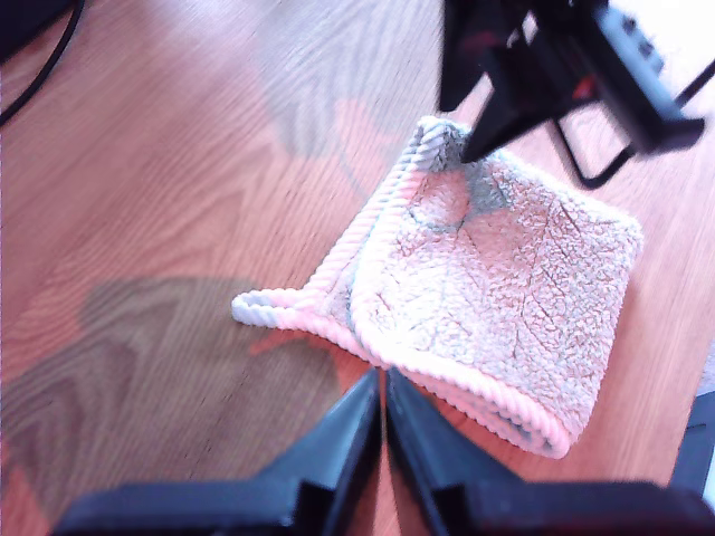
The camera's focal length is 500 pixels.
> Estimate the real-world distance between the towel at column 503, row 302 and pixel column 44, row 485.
23.3 centimeters
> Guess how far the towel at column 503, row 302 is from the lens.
26.1 centimeters
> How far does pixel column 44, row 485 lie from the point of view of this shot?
22.7 centimeters
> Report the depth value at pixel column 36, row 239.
26.6 centimeters
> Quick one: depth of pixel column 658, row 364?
28.4 centimeters
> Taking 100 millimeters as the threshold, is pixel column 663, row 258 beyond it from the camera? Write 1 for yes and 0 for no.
1
